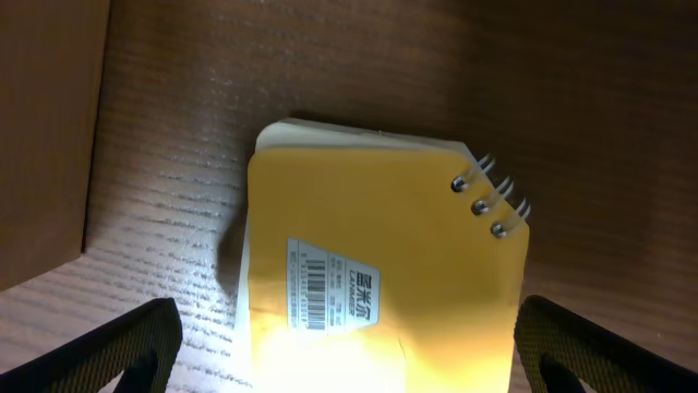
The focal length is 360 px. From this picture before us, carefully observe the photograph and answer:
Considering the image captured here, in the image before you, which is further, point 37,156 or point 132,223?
point 132,223

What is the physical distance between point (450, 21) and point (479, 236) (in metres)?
0.066

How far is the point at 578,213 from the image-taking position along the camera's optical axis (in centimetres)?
11.7

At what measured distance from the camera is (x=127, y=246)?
0.384 ft

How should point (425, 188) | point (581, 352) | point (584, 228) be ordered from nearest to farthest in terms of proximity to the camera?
point (581, 352)
point (425, 188)
point (584, 228)

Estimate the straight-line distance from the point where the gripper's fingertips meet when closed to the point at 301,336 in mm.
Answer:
18

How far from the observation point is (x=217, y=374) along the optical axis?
0.124m

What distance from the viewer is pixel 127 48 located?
0.109 metres

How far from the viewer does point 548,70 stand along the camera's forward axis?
0.363 ft

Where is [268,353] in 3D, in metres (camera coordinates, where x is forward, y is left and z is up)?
(0.107, 0.023, -0.048)

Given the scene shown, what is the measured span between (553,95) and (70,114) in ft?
0.473

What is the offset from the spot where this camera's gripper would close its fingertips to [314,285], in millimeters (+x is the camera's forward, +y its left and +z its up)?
(5, 9, 9)

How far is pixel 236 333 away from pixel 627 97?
0.494ft

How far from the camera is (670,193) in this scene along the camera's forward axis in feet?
0.383

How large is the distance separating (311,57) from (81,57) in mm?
65

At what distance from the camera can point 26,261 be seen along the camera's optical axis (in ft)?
0.309

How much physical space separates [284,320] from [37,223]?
0.236 feet

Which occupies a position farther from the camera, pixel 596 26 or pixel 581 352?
pixel 596 26

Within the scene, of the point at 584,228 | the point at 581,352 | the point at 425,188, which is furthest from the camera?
the point at 584,228

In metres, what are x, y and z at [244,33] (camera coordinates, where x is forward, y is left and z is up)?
(0.108, 0.031, 0.050)

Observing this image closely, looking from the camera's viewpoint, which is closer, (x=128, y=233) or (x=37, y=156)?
(x=37, y=156)

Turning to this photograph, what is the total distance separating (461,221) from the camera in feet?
0.321

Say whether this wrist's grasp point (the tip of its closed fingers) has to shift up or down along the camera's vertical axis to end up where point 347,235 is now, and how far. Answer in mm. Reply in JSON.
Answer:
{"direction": "up", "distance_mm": 24}

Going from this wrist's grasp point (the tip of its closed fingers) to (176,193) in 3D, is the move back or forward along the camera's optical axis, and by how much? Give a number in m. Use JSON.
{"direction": "forward", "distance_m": 0.020}

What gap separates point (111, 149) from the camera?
0.369 ft

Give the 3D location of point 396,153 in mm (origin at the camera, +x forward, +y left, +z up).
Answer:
(97, -14, 11)

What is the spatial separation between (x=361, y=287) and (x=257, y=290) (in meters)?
0.030
